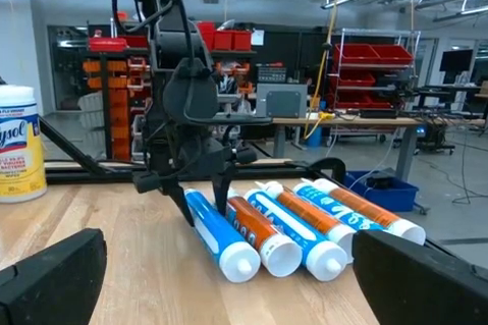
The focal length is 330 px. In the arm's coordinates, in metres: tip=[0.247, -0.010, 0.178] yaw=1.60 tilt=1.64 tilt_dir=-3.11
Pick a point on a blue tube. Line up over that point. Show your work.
Blue tube: at (232, 253)
Where the gripper would land: below the image
Gap right in the image ≈ 0.031 m
Gap up in the image ≈ 0.250 m
Image right, in the arm's axes = (cos(yaw), sin(yaw)) = (cos(1.60), sin(1.60)) = (-0.029, 1.000)
Image up, in the arm's axes = (-sin(yaw), cos(yaw)) = (-1.000, -0.029)
Move = gap right × image right + gap up × image up = 0.031 × (-0.029, 1.000) + 0.250 × (-1.000, -0.029) = (-0.251, 0.024) m
Goal = tip + move = (0.247, -0.010) + (-0.251, 0.024) = (-0.004, 0.014) m
Length of the move = √((-0.251)² + 0.024²) = 0.252 m
Lined up before the move (within 0.02 m)? 0.252 ≥ 0.02, so no
